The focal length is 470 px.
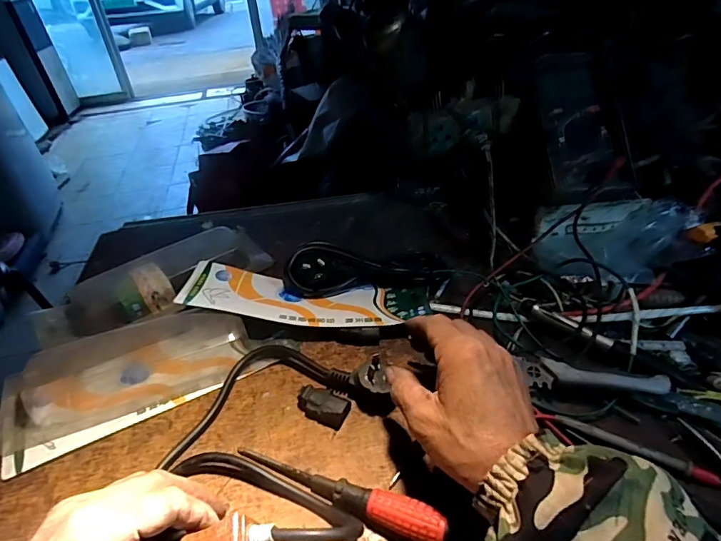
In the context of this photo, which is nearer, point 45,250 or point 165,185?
point 45,250

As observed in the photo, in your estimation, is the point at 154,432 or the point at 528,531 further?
the point at 154,432

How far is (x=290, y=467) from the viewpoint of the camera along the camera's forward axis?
35.1cm

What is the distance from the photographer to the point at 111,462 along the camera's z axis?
1.205 feet

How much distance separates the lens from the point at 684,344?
422mm

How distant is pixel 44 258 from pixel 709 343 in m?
2.454

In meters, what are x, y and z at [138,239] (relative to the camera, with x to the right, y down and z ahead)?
(-0.300, -0.042, 0.630)

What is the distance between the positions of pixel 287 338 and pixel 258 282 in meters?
0.079

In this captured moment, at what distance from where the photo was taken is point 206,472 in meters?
0.355

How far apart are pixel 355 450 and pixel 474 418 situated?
0.122m

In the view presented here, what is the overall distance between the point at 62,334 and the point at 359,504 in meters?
0.354

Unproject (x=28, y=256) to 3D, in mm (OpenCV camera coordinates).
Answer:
(-1438, -60, 2021)

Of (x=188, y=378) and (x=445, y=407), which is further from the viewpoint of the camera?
(x=188, y=378)

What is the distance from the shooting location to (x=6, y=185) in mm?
2031

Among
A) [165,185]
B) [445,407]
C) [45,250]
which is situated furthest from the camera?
[165,185]

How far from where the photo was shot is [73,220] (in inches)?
92.28

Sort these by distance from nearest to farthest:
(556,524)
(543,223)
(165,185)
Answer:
(556,524)
(543,223)
(165,185)

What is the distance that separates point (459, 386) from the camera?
293mm

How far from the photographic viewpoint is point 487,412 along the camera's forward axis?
0.284m

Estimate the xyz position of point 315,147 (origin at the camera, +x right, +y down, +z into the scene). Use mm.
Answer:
(-168, -456, 1726)

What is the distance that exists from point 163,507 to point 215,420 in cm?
13.2

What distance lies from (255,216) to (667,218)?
0.518m

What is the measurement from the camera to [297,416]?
15.49 inches
